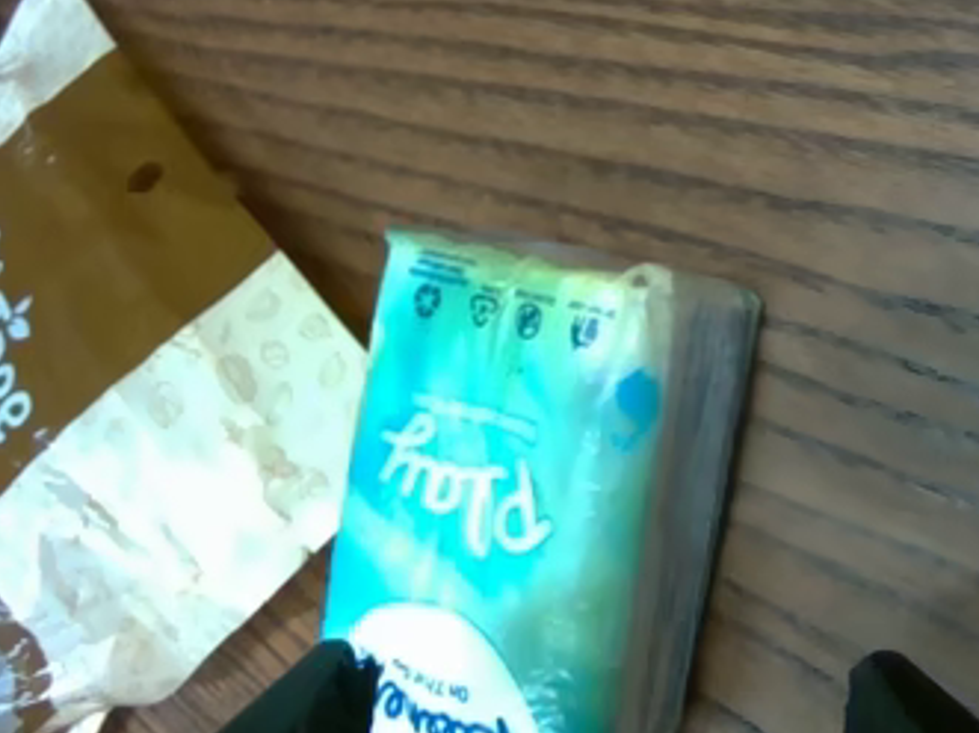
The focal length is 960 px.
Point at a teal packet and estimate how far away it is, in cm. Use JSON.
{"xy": [557, 359], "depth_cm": 11.9}
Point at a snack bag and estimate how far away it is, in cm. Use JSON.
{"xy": [90, 362], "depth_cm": 16.4}
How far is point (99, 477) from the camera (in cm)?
15.9
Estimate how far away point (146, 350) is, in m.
0.16
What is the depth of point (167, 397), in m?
0.16
